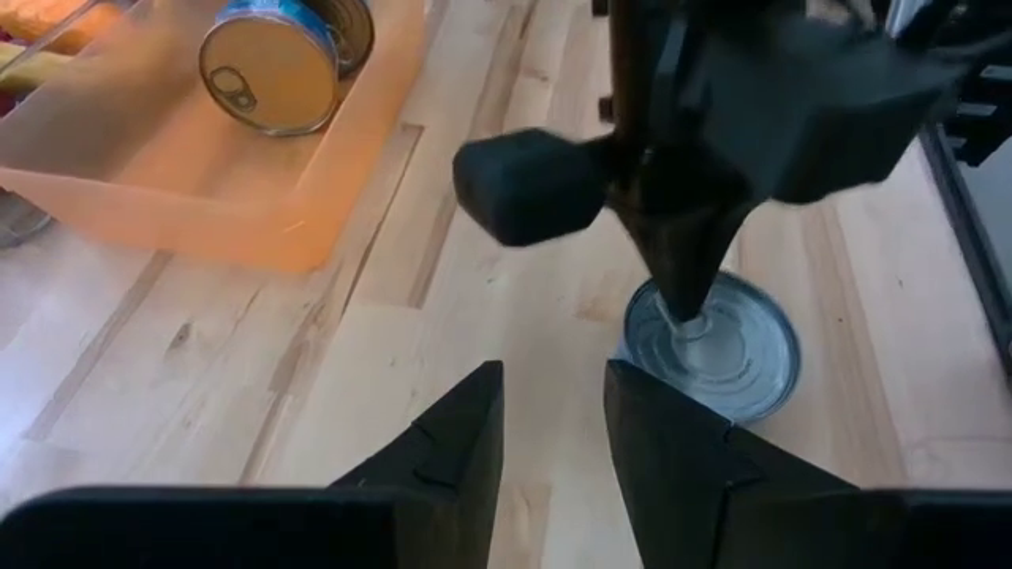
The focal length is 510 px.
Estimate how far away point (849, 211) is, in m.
0.336
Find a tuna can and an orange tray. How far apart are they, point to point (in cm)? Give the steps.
Tuna can: at (269, 49), depth ≈ 32.6 cm
Orange tray: at (128, 157), depth ≈ 35.6 cm
Gap in the image plane ≈ 12.9 cm
Depth gap = 35.6 − 32.6 = 3.0 cm
Straight-line distance = √(gap in the image plane² + depth gap²) = √(12.9² + 3.0²) = 13.2 cm
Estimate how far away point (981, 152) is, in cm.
59.5
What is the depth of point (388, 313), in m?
0.292
